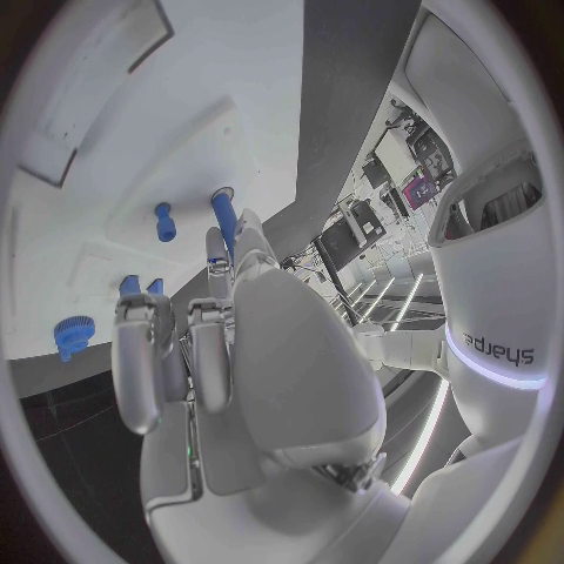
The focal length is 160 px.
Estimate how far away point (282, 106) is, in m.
0.09
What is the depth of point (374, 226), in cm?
127.5
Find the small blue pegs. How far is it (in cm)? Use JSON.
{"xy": [163, 219], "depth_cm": 8.9}
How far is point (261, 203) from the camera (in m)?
0.18
